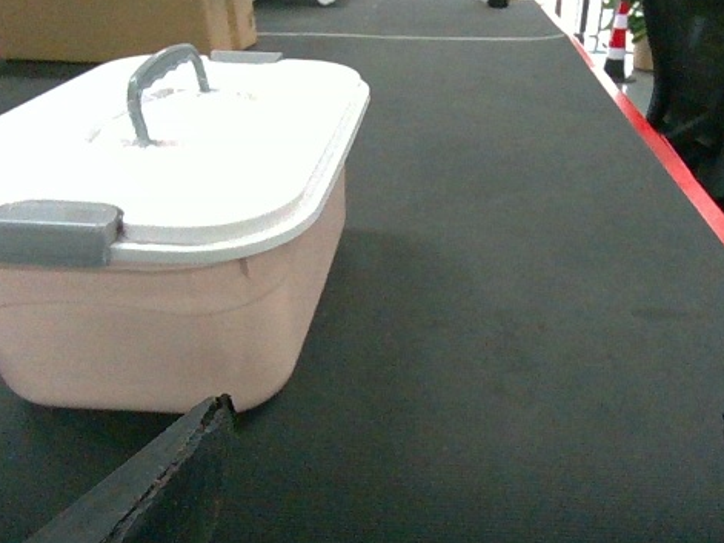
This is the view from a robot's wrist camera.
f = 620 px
From the viewpoint of this photo, the black chair at pixel (720,94) is 1.473 meters away.
Comparing how far point (288,77) and point (251,345) are from the camera, the nearer is point (251,345).
Along the camera's viewing axis, point (541,180) is 0.734 meters out.
Point (156,325) sits 0.354 meters from the camera.
